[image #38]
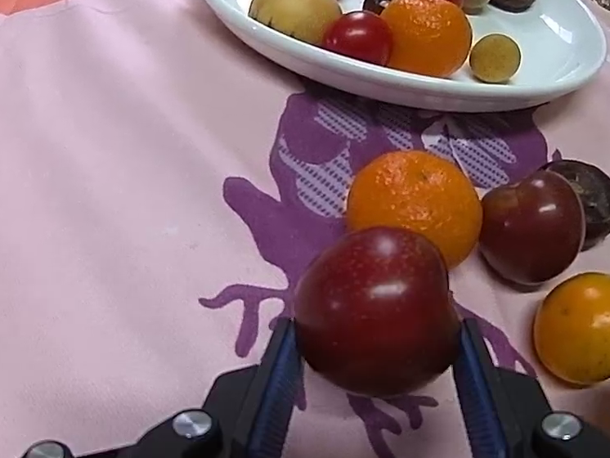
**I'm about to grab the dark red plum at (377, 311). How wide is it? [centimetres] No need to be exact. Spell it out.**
four centimetres

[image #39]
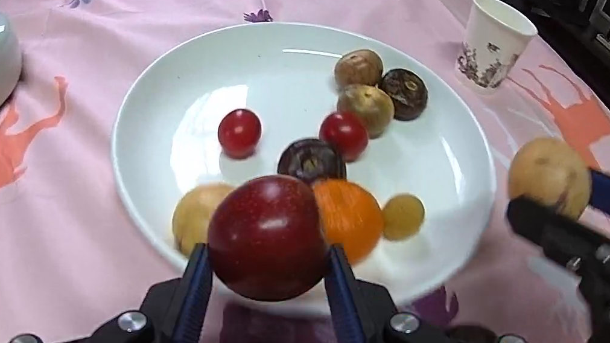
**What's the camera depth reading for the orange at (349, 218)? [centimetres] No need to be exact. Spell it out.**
seventeen centimetres

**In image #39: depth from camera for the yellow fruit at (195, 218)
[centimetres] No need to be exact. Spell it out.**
seventeen centimetres

